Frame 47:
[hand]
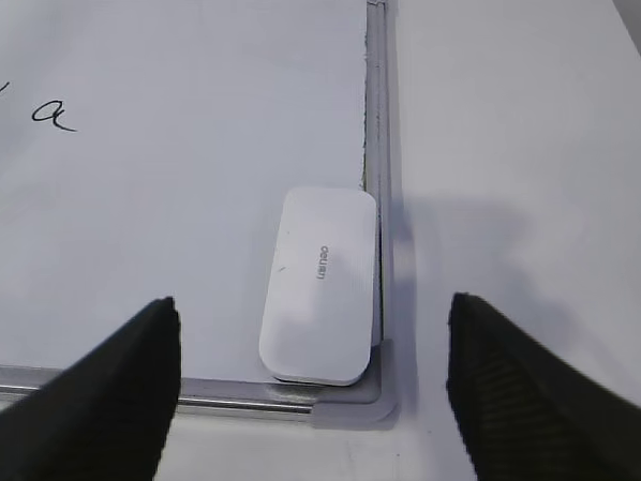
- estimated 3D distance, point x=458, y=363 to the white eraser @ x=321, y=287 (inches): 7.6
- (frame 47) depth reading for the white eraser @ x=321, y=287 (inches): 12.0
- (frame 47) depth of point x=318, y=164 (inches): 15.9
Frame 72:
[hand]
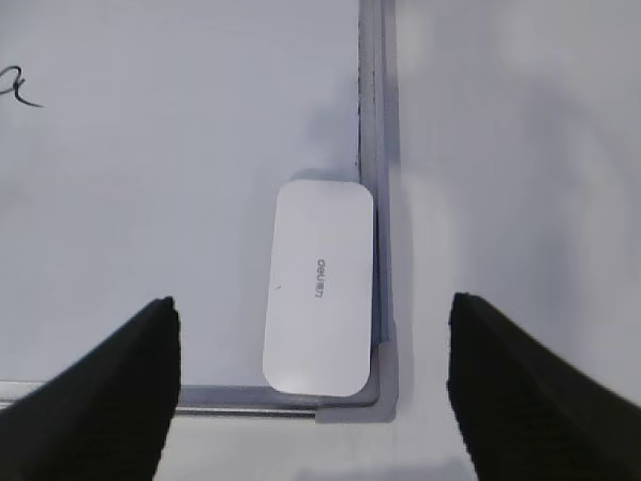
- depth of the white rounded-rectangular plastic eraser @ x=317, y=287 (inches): 12.2
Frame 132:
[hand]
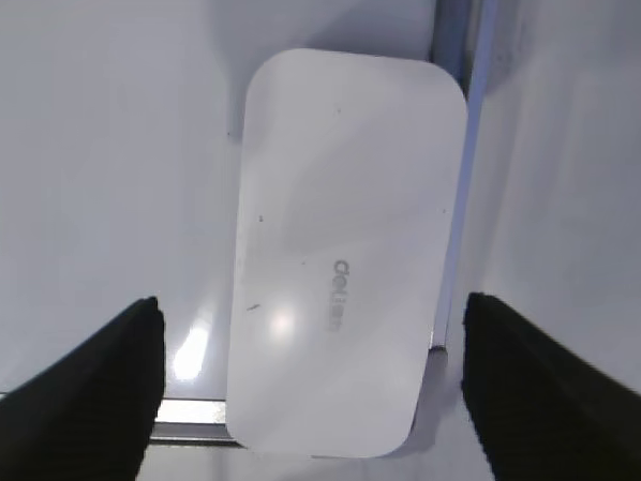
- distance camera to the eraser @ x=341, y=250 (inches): 6.2
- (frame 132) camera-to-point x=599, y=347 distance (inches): 8.6
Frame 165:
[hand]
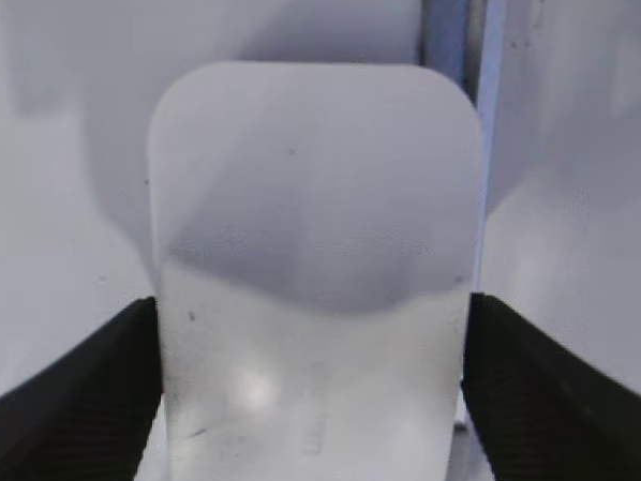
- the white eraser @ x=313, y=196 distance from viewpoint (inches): 4.1
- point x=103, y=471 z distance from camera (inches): 3.6
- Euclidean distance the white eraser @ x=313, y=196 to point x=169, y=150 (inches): 1.1
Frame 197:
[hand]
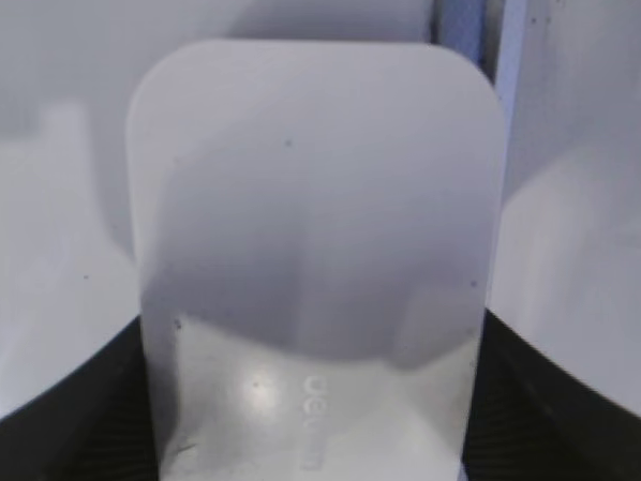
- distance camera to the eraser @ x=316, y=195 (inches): 3.6
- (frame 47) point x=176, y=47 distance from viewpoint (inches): 19.1
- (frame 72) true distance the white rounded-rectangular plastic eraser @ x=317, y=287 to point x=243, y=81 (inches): 6.9
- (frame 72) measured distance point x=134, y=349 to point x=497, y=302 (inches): 11.7
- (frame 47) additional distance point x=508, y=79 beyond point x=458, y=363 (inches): 13.9
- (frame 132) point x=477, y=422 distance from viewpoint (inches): 4.5
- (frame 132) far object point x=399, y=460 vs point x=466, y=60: point x=399, y=460
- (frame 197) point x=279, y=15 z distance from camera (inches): 4.2
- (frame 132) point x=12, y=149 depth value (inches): 7.0
